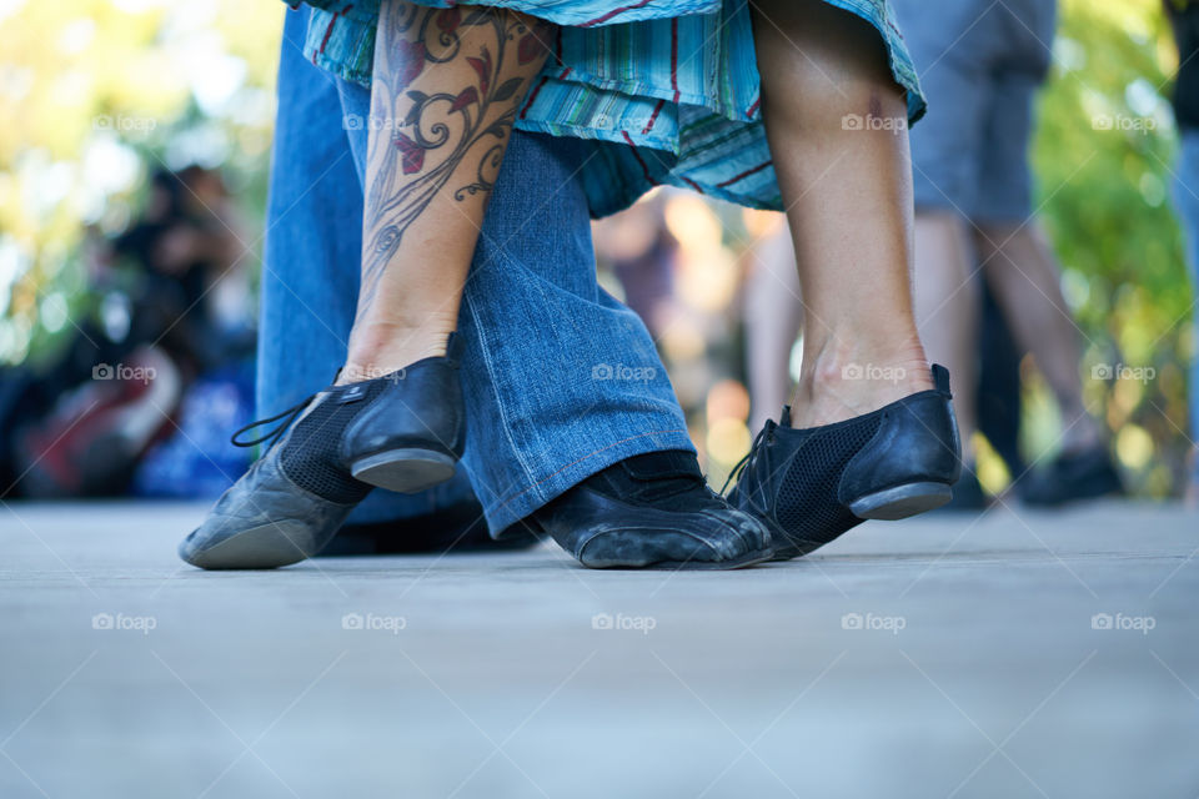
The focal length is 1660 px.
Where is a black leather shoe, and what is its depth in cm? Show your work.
Location: (334, 466)
Edges: (186, 561), (458, 383)
Size in the image = sqrt((458 - 186)**2 + (561 - 383)**2) = 325 px
True size ~ 20.5 cm
Depth = focal length * true size / size in the image = 1660 * 20.5 / 325 = 104.7 cm
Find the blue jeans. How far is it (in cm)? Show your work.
Location: (508, 321)
Edges: (276, 145), (628, 456)
Size in the image = sqrt((628 - 276)**2 + (456 - 145)**2) = 470 px
True size ~ 31.9 cm
Depth = focal length * true size / size in the image = 1660 * 31.9 / 470 = 112.7 cm
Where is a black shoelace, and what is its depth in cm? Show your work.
Location: (267, 421)
Edges: (234, 445), (315, 396)
Size in the image = sqrt((315 - 234)**2 + (445 - 396)**2) = 95 px
True size ~ 6.3 cm
Depth = focal length * true size / size in the image = 1660 * 6.3 / 95 = 110.1 cm
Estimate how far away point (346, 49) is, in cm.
113.1
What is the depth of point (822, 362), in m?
1.102
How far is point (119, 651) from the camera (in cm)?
75.9
